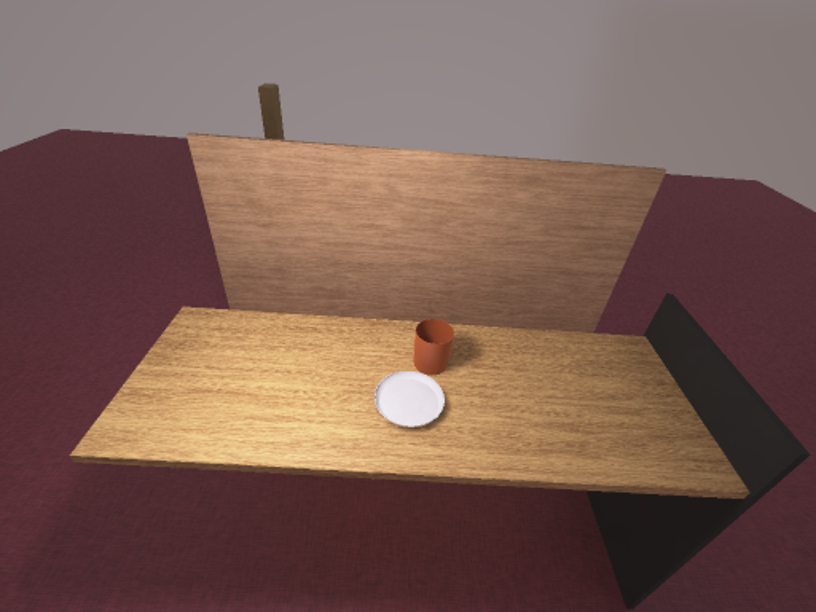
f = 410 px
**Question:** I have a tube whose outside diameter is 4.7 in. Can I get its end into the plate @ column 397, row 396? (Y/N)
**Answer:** Y

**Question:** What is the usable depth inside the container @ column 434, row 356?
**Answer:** 4.7 in

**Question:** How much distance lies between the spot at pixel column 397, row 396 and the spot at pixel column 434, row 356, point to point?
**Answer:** 5.8 in

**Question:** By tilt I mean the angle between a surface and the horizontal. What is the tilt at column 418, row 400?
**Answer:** 0°

